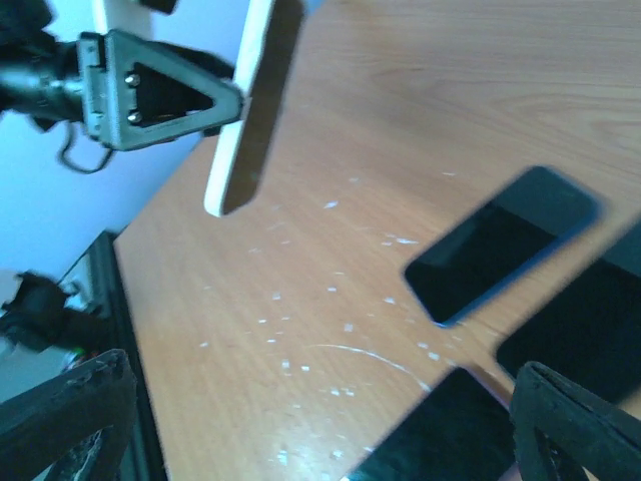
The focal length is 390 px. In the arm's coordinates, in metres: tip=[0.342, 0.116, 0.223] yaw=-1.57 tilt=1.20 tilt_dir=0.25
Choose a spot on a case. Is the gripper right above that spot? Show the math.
Case: at (246, 111)
Where the gripper would land: (511, 464)
Error right in the image: about -0.065 m
Error up in the image: about 0.172 m
Image right, in the arm's axes = (cos(yaw), sin(yaw)) = (cos(-1.57), sin(-1.57)) = (0.001, -1.000)
Image up, in the arm's axes = (-sin(yaw), cos(yaw)) = (1.000, 0.001)
Move = error right * image right + error up * image up = -0.065 * (0.001, -1.000) + 0.172 * (1.000, 0.001) = (0.172, 0.065) m
Target = tip + move = (0.342, 0.116) + (0.172, 0.065) = (0.514, 0.181) m
Distance to move = sqrt(0.172^2 + 0.065^2) = 0.184 m
Lined up (within 0.02 m)? 0.184 >= 0.02, so no
